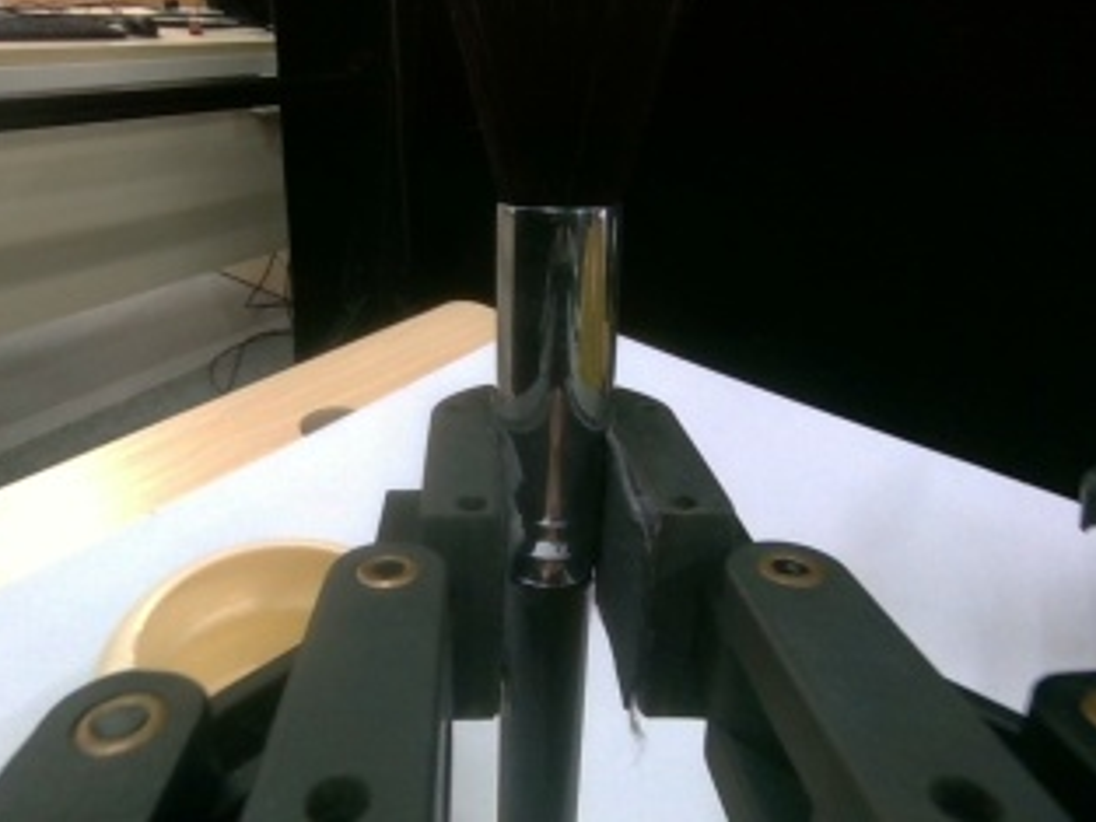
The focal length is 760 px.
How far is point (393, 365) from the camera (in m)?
0.605
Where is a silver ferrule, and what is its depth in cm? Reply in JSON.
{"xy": [558, 239], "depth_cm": 8.2}
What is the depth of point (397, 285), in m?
1.598
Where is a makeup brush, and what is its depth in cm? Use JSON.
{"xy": [562, 43], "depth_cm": 7.1}
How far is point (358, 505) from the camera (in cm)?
42.2
